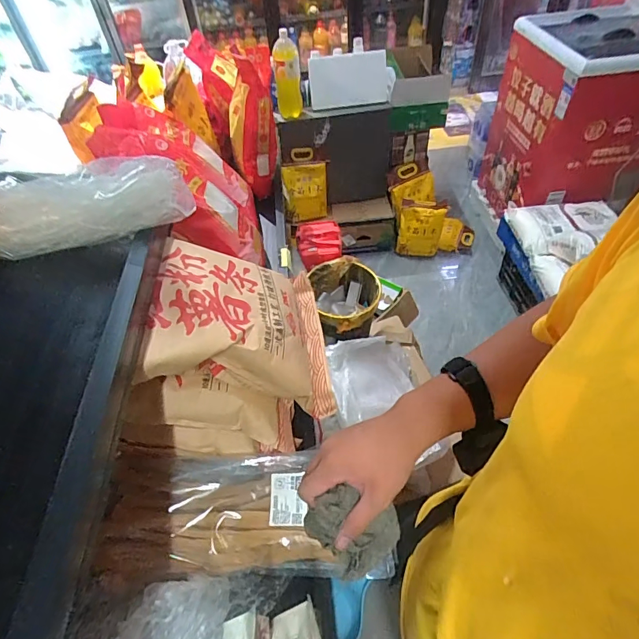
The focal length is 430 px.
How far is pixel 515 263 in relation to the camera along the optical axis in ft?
5.805

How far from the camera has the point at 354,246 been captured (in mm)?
2096

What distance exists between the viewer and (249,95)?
1259 millimetres

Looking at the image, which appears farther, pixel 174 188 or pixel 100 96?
pixel 100 96

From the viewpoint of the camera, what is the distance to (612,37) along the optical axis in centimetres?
147.6

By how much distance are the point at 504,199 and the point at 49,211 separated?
2004mm

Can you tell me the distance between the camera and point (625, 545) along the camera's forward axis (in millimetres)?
186

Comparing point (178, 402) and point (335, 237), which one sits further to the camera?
point (335, 237)

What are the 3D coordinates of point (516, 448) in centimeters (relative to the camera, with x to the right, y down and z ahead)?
(12.2, 7.9, 26.2)

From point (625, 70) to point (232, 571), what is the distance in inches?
69.71

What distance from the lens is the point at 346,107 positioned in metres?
1.774

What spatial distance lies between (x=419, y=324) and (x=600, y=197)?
900 millimetres

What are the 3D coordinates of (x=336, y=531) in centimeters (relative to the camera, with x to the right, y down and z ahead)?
(1.6, 19.8, 39.7)

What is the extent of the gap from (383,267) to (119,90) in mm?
1259

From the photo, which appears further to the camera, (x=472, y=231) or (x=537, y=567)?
(x=472, y=231)

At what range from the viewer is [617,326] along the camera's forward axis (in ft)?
0.720

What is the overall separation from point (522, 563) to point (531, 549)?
0.015 meters

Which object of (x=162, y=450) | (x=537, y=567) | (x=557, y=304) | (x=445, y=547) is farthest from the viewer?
(x=162, y=450)

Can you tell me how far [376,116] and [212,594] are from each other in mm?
1714

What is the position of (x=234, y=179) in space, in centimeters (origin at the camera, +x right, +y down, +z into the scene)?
(-25.5, -41.9, 127.2)

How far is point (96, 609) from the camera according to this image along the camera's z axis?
0.606 meters

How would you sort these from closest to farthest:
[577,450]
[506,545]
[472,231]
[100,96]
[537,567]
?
[577,450], [537,567], [506,545], [100,96], [472,231]

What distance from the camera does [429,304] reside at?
198.8 centimetres
